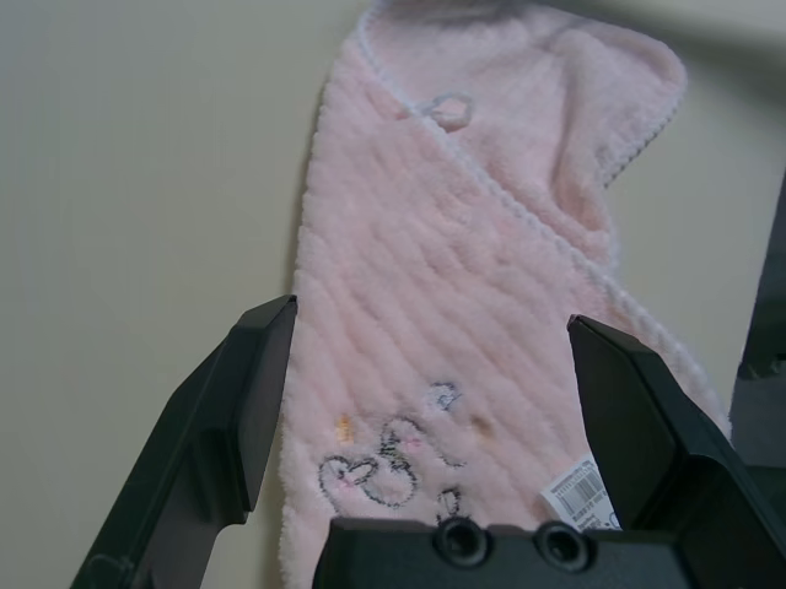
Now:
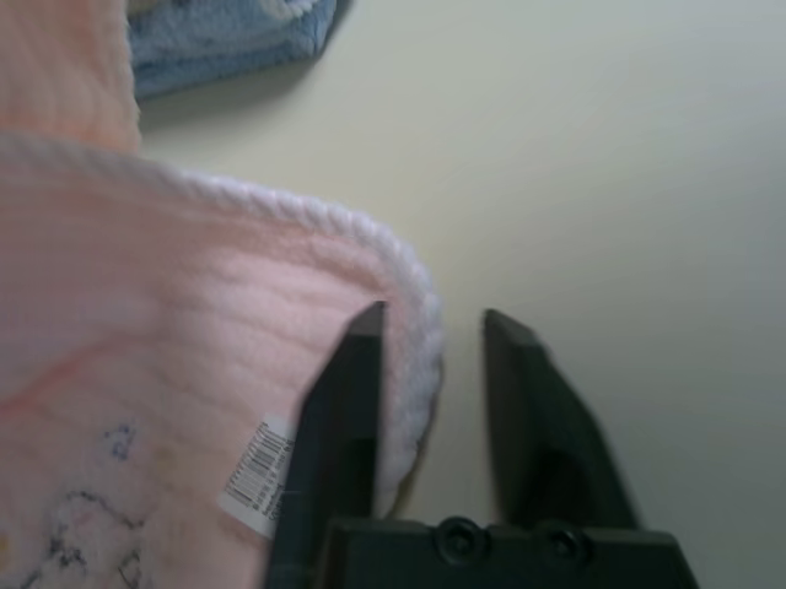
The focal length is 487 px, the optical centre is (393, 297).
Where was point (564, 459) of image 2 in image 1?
on the gripper
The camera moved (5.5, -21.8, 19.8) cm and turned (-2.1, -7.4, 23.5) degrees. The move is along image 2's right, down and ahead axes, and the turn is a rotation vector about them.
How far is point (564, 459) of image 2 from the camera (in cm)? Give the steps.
Same point in image 1: it moves with the camera, so can't triangulate
Depth by eye ~ 8.2 cm
